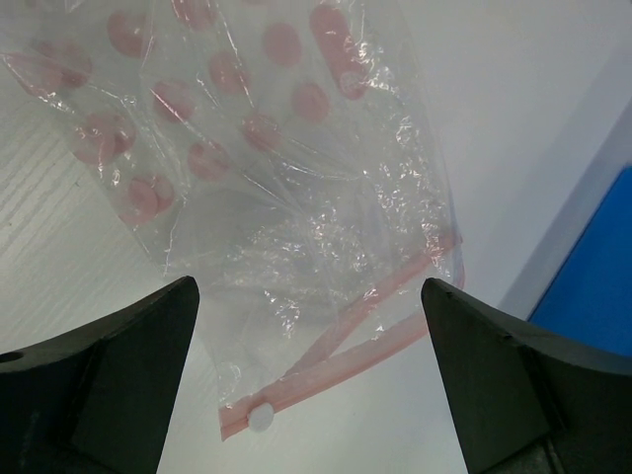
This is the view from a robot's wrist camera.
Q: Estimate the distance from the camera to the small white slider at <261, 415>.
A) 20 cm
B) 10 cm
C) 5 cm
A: A
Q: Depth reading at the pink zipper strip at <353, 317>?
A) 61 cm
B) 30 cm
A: B
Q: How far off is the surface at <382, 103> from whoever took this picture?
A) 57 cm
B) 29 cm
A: B
